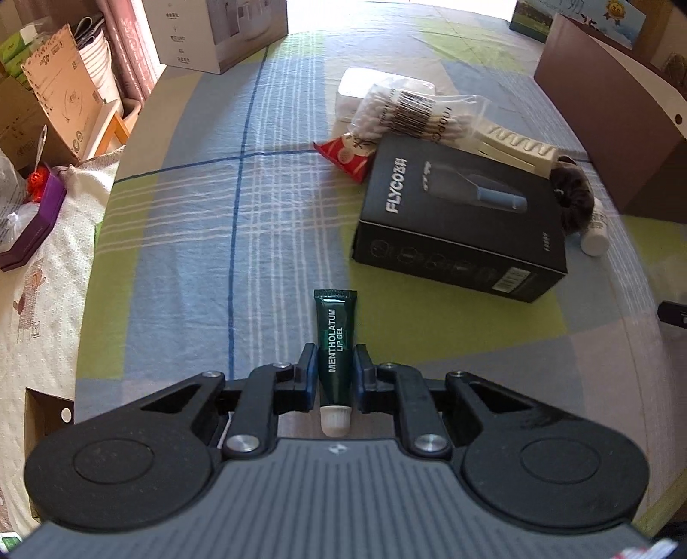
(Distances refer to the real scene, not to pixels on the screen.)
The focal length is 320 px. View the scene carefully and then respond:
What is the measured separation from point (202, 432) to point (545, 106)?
455 millimetres

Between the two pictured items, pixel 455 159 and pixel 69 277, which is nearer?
pixel 455 159

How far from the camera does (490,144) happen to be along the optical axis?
211 millimetres

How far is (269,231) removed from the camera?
21.2cm

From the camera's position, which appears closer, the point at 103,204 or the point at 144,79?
the point at 103,204

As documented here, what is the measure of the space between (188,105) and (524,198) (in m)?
0.32

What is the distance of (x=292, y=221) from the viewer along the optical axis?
216 mm

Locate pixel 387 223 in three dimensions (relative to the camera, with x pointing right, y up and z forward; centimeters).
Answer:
(2.6, 2.6, 16.3)

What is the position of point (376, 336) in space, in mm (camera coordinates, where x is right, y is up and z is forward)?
(23, -35, 179)

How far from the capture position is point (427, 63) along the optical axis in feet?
1.06

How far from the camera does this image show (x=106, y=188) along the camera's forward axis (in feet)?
1.91

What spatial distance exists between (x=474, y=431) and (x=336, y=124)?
26.0cm

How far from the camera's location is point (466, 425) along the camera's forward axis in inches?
2.87

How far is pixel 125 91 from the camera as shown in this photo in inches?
43.63

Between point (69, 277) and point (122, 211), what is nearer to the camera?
point (122, 211)

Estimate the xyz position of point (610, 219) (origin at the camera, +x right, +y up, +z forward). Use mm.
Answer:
(272, 53, 228)

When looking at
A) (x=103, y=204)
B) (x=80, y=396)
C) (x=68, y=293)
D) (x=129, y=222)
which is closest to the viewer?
(x=80, y=396)

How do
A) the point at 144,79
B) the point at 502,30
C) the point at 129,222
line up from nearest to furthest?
the point at 129,222 → the point at 502,30 → the point at 144,79

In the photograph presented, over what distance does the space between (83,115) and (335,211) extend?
1.11 m

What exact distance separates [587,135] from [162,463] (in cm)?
43.5

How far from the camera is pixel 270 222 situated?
0.706 ft

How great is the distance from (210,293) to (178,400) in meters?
0.12

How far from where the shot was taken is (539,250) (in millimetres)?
157
